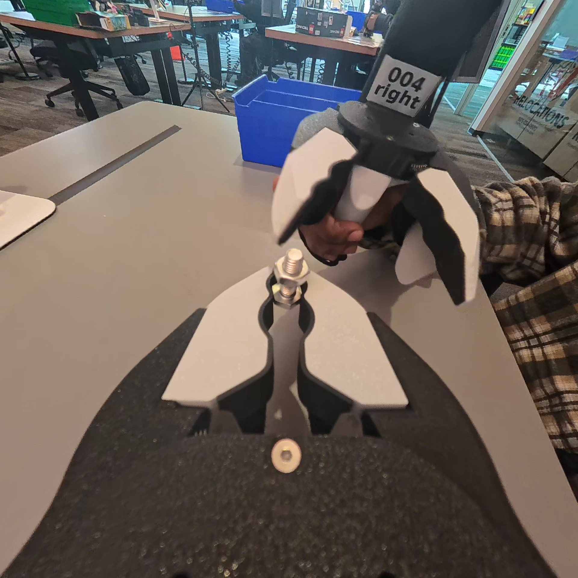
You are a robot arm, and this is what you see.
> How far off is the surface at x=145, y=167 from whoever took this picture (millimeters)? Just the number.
423
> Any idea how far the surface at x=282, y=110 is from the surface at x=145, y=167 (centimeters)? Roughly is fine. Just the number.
25
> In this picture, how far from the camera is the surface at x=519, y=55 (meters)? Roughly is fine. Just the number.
2.76
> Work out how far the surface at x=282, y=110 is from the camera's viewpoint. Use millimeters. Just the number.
391
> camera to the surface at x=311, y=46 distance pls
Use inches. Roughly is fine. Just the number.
55
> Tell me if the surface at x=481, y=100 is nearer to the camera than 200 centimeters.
Nope.
